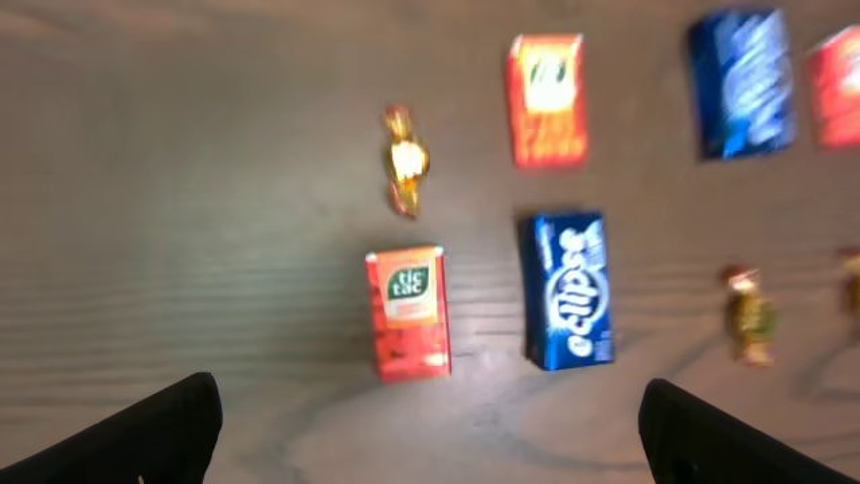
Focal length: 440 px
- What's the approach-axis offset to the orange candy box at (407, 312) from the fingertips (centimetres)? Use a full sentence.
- In the gripper's forward direction, the gap from the tips to the orange candy box at (407, 312) measures 10.3 centimetres.
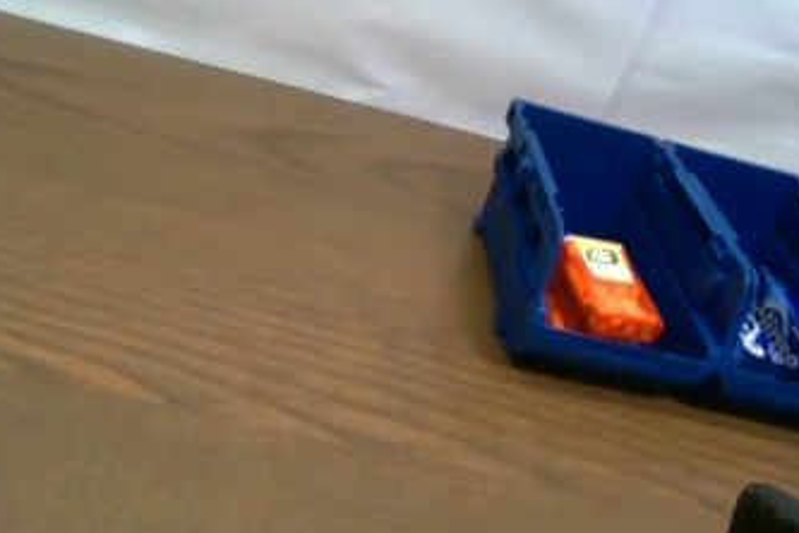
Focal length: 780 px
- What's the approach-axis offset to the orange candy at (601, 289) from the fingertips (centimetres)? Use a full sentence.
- In the gripper's forward direction, the gap from the tips to the orange candy at (601, 289) measures 27.5 centimetres.
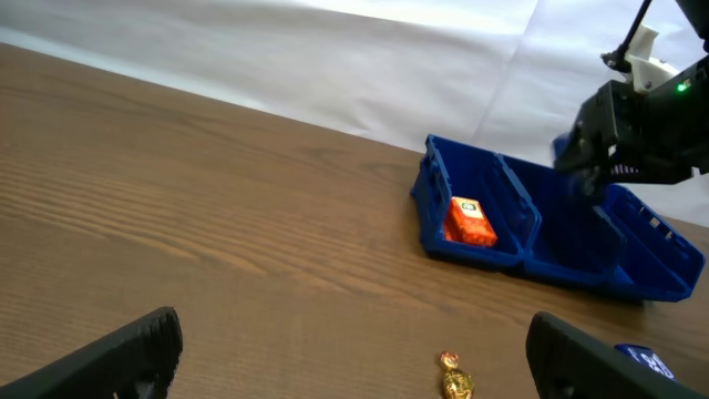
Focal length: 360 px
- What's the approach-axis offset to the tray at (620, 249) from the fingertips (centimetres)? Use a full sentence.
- In the gripper's forward direction, the gap from the tips to the tray at (620, 249) measures 26.1 centimetres.
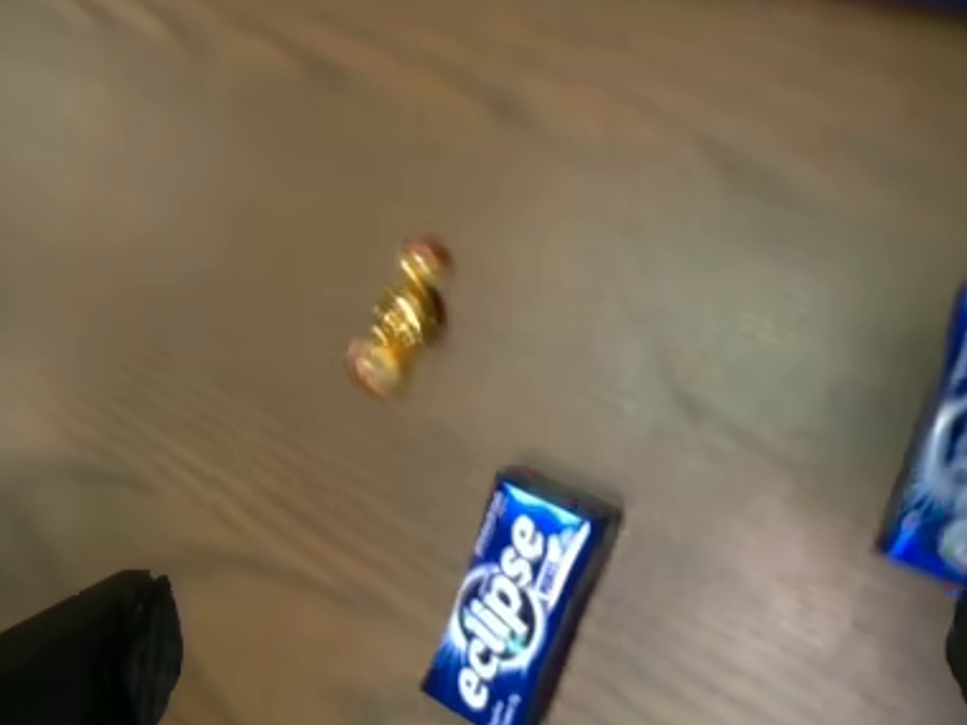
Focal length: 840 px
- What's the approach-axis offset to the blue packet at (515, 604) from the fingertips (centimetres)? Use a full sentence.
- In the gripper's forward direction, the gap from the tips to the blue packet at (515, 604) measures 10.6 centimetres.
